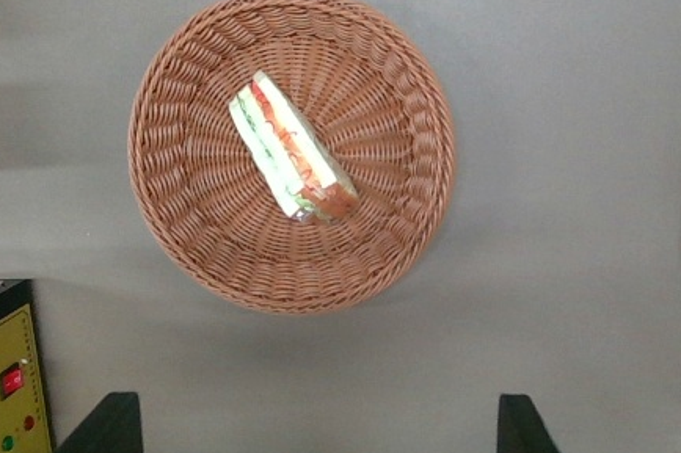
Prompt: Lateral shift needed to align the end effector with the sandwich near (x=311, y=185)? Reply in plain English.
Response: Approximately 1.2 in left.

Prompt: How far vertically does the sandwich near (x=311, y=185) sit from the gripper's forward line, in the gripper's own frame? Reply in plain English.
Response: A correction of 0.7 in up.

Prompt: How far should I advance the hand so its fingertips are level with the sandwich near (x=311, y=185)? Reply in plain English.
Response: About 12.6 in, forward only.

